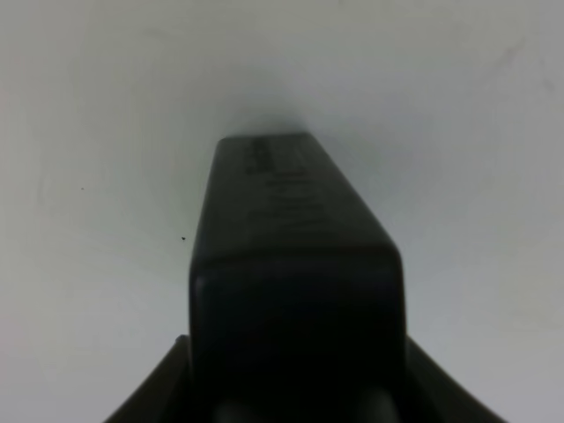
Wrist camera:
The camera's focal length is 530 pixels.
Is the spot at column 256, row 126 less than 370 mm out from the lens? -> yes
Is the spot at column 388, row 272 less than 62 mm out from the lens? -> no
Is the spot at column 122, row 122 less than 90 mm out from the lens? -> no
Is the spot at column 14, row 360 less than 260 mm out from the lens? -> yes
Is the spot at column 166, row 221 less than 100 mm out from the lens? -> no
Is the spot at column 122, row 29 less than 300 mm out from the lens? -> yes
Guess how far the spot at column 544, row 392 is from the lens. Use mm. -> 210
